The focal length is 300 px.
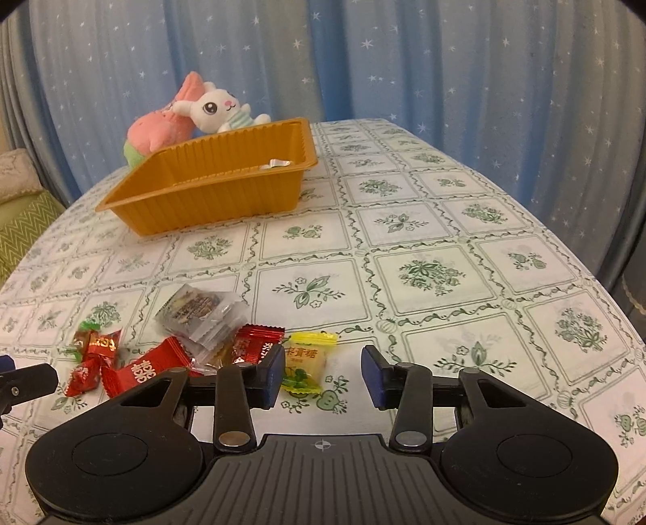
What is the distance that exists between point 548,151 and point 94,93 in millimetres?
1645

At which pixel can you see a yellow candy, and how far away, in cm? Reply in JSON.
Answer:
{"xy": [305, 359], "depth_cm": 17.3}

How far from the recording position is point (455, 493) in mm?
40

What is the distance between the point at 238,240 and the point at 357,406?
0.695 ft

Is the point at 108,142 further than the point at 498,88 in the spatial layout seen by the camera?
Yes

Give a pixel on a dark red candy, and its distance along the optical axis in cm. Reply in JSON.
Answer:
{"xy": [253, 347], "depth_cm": 18.1}

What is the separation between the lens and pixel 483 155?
2.459 feet

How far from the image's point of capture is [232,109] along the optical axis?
0.522 metres

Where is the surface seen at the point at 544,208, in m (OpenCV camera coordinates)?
(0.820, -0.262, 0.869)

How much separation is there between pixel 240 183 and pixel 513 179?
0.810m

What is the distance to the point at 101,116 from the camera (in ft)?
2.618

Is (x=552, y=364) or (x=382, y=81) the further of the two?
(x=382, y=81)

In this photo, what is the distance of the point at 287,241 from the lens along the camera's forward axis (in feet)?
0.950

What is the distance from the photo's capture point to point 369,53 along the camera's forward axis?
634 mm

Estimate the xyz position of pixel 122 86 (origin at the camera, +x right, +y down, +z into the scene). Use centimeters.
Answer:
(-69.2, -66.8, 71.1)

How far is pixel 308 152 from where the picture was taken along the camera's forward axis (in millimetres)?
308

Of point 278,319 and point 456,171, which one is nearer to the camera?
point 278,319

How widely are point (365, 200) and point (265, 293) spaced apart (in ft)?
0.573

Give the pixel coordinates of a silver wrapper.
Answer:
(276, 164)

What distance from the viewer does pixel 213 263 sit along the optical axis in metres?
0.277
